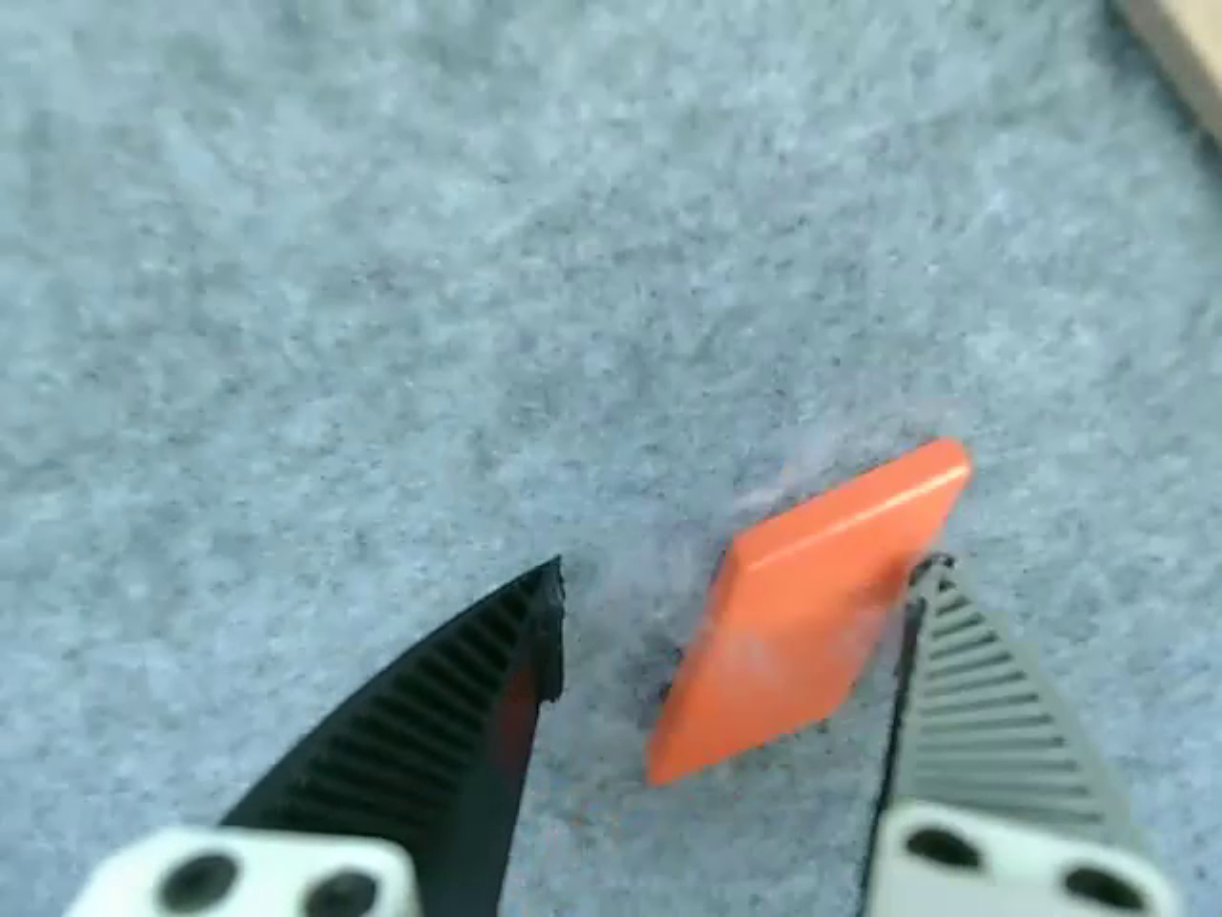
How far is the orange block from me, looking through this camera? 12.6 centimeters
